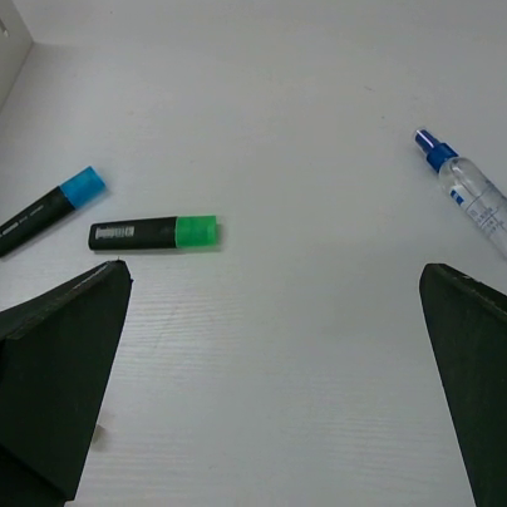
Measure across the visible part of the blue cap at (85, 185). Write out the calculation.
Real span: about 3.2 cm
Edge pixels: (66, 198), (99, 177)
Span in pixels = sqrt((99 - 66)^2 + (198 - 177)^2) = 39 px
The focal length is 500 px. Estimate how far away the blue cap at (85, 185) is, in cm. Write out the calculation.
Distance = focal length * real span / span in pixels = 500 * 3.2 / 39 = 41.0 cm
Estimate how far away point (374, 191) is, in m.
0.428
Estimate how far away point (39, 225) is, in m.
0.411
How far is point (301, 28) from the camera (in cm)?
52.9
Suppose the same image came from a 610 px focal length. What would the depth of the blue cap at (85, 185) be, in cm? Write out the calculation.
Distance = focal length * real span / span in pixels = 610 * 3.2 / 39 = 50.1 cm
